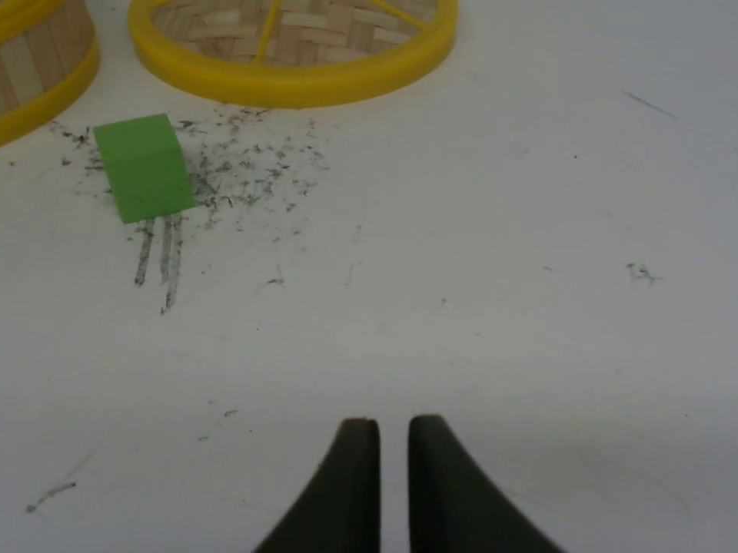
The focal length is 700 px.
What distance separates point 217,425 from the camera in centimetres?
25.7

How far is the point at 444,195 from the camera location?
35.9 centimetres

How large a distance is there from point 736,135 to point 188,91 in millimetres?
321

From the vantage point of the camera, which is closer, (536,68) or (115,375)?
(115,375)

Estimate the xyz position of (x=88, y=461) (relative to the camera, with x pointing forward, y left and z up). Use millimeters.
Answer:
(245, 99, -66)

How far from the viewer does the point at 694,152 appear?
15.27 inches

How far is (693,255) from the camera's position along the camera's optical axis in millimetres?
328

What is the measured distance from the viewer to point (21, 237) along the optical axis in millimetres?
330

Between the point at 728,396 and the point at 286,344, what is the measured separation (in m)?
0.17

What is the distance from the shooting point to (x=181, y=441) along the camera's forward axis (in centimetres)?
25.2

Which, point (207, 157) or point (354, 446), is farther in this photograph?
point (207, 157)

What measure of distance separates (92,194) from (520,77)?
0.27m

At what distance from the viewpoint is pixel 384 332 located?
291 millimetres

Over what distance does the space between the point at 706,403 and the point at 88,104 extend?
36.5cm

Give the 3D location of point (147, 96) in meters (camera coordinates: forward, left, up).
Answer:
(0.426, 0.135, 0.110)

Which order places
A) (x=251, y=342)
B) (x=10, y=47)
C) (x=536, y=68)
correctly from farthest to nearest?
(x=536, y=68) > (x=10, y=47) > (x=251, y=342)

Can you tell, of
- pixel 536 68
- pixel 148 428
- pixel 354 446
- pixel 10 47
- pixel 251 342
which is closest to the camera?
pixel 354 446

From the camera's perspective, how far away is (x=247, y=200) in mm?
354

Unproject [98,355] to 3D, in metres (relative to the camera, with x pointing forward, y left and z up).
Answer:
(0.280, 0.109, -0.032)

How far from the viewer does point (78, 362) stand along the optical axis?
0.909 feet

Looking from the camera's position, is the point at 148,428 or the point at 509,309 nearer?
the point at 148,428

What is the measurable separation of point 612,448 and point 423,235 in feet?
0.44

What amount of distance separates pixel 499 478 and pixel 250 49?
299 millimetres
